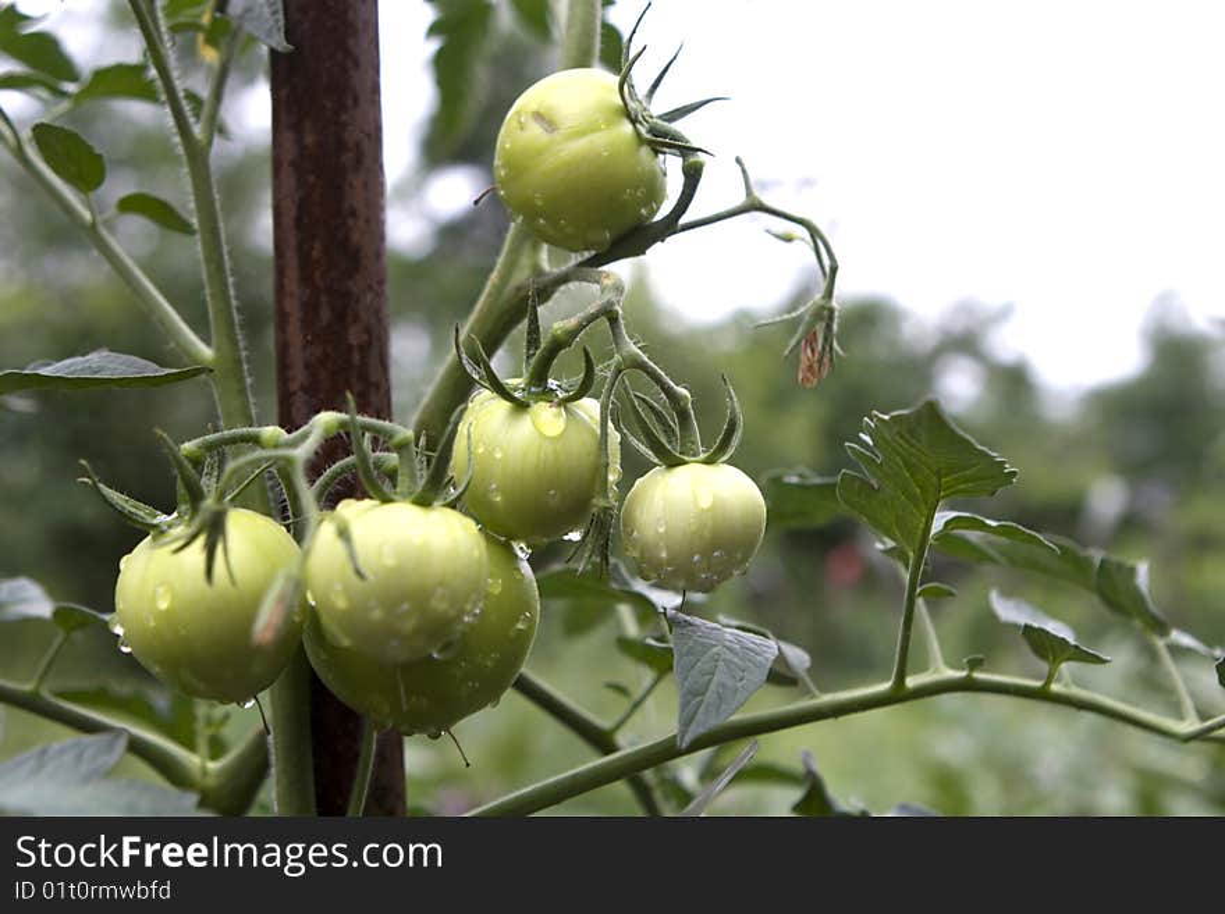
Based on this photo, what's the distance between the cluster of green tomatoes at 464,543 and the tomato plant leaf at 916,472?
13.9 centimeters
What is the real-world size of the cluster of green tomatoes at 464,543 at its longest?
16.6 centimeters
Teleop here, how wide is the tomato plant leaf at 916,472 so I can set the jaws?
4.3 centimeters
Let's figure out how wide the tomato calyx at 642,110 is.
3.4 centimeters
What's the physical length of the thin stalk at 911,604?
5.1 centimeters
How far off is the thin stalk at 911,604 from whoever took this picture?
50.6 centimeters
